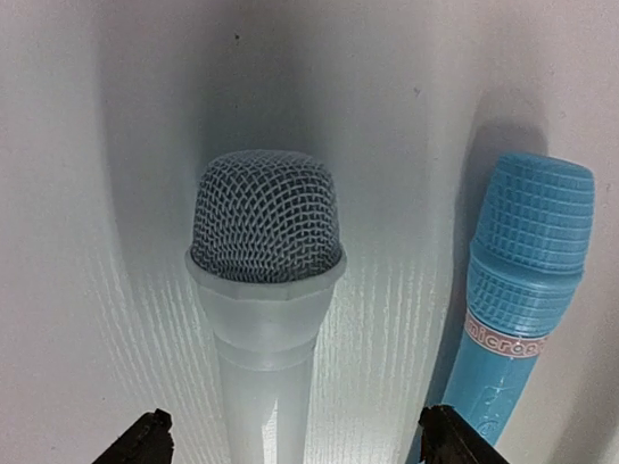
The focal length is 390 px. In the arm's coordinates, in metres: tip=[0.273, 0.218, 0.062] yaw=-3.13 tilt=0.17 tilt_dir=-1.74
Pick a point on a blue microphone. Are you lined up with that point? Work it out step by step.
Blue microphone: pixel (522, 271)
Going straight down, the gripper lands at: (292, 366)
Gap right in the picture ≈ 0.076 m
Gap up in the picture ≈ 0.031 m
Picture right, in the arm's axes = (cos(yaw), sin(yaw)) = (cos(-3.13), sin(-3.13)) = (-1.000, -0.012)
Picture up, in the arm's axes = (-sin(yaw), cos(yaw)) = (0.012, -1.000)
Move = gap right × picture right + gap up × picture up = 0.076 × (-1.000, -0.012) + 0.031 × (0.012, -1.000) = (-0.076, -0.032) m
Goal = tip + move = (0.273, 0.218) + (-0.076, -0.032) = (0.197, 0.186) m
Distance to move = √((-0.076)² + (-0.032)²) = 0.082 m
Lined up (within 0.02 m)? 0.082 ≥ 0.02, so no
